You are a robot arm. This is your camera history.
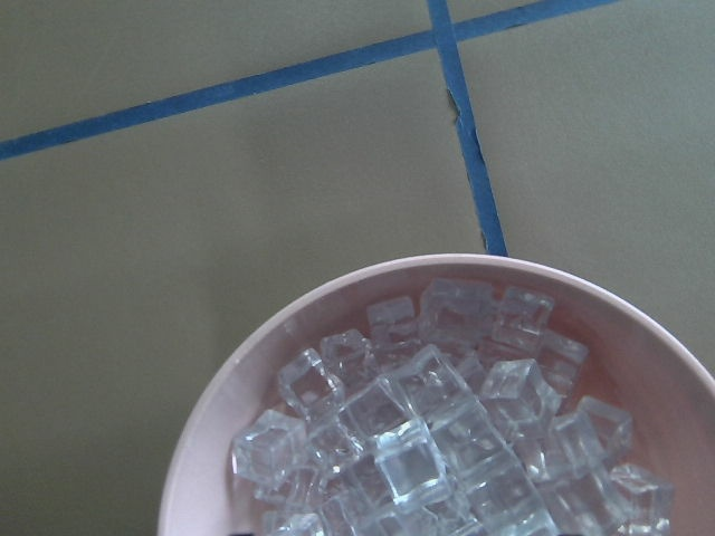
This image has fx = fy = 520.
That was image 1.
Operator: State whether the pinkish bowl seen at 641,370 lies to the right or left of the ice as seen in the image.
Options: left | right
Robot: right
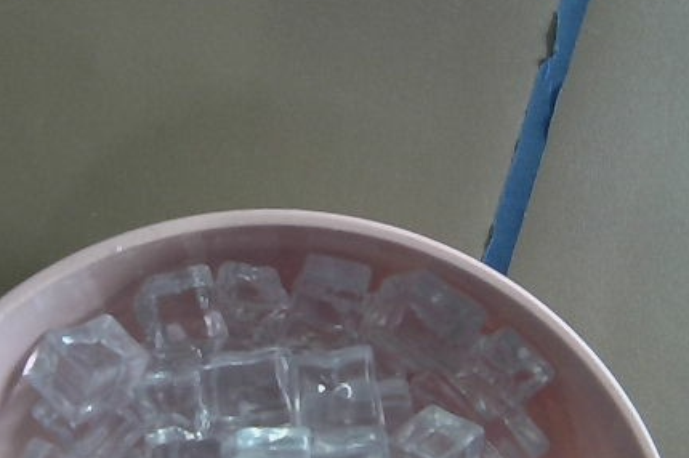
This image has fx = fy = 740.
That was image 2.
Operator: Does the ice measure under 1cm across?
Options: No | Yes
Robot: No
